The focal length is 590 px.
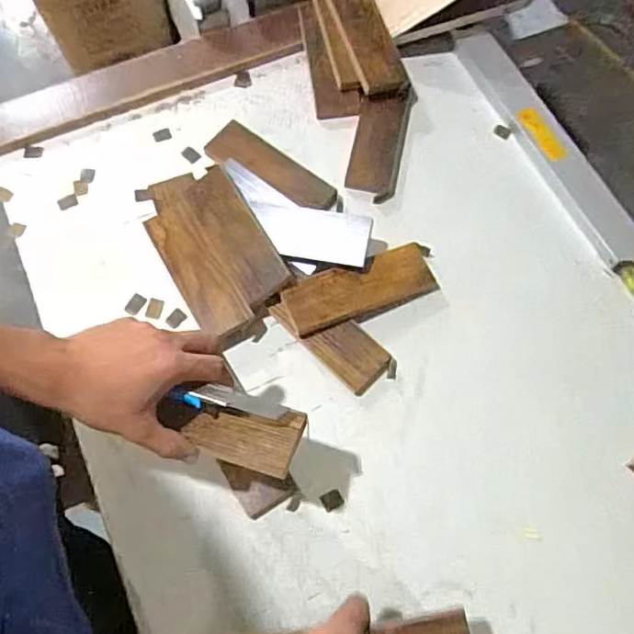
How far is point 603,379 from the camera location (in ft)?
2.159

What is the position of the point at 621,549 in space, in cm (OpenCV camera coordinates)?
(30.4, 23.2, 58.7)

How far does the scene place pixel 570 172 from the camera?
76.2 centimetres

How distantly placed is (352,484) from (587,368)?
295 mm

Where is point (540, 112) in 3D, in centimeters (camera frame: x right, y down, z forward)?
(29.9, -27.3, 78.6)

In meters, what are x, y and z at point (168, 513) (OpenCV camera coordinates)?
(-0.156, 0.206, 0.618)

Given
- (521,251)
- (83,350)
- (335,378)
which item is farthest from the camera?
(521,251)

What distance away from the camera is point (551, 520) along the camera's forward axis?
0.607 metres

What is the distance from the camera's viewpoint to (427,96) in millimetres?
814

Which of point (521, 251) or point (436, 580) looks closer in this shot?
point (436, 580)

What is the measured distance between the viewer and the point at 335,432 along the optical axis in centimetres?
64.1

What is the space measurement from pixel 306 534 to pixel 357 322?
0.236m

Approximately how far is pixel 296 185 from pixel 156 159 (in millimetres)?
197

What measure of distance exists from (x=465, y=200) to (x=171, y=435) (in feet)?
1.605

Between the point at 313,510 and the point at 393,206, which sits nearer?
the point at 313,510

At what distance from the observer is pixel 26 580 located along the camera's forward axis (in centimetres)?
42.6

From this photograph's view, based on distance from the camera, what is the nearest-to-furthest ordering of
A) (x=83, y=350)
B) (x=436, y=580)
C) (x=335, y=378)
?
(x=83, y=350)
(x=436, y=580)
(x=335, y=378)

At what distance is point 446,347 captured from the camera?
26.58 inches

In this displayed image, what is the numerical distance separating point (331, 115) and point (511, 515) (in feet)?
1.807

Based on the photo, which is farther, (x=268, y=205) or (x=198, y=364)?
(x=268, y=205)

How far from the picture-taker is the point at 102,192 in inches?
29.97

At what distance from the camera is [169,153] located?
0.786 m

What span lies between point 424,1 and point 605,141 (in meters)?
1.421
